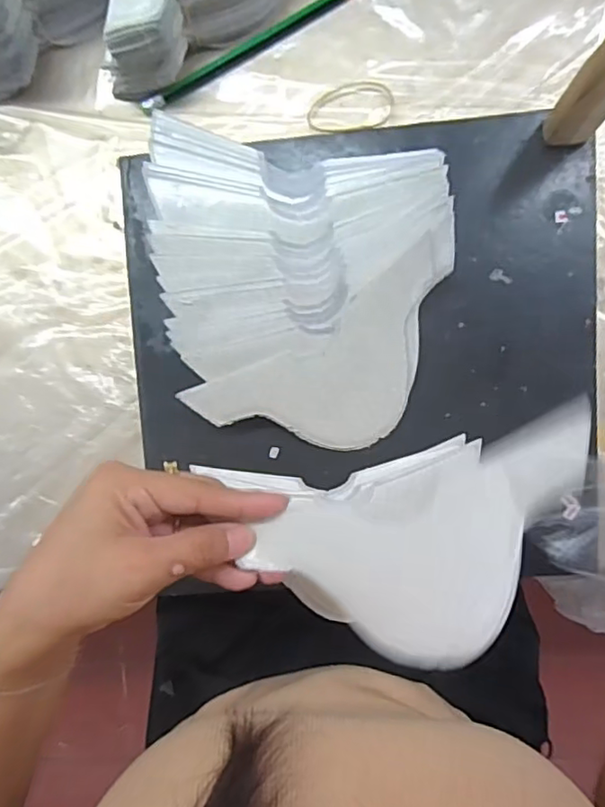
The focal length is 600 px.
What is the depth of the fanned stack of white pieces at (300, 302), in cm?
37.9
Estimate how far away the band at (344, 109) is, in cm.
39.9
